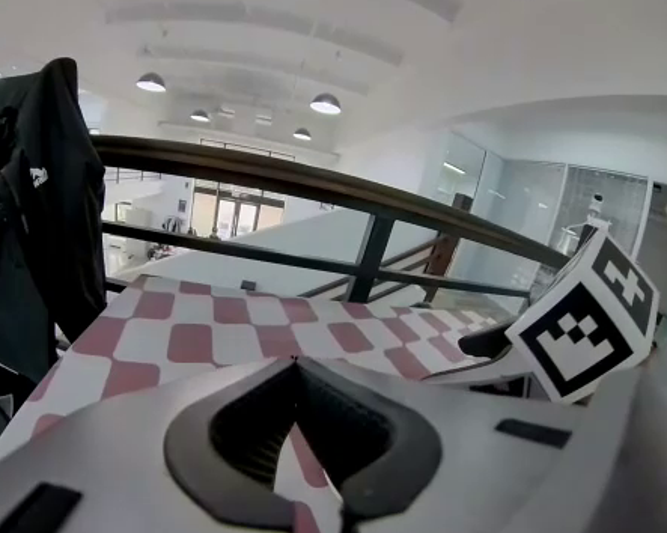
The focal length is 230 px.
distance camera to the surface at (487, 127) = 2556 mm.
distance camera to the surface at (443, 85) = 2263 mm.
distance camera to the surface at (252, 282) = 2117 mm.
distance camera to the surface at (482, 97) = 1795 mm.
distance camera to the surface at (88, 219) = 220 mm.
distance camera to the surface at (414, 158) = 3017 mm.
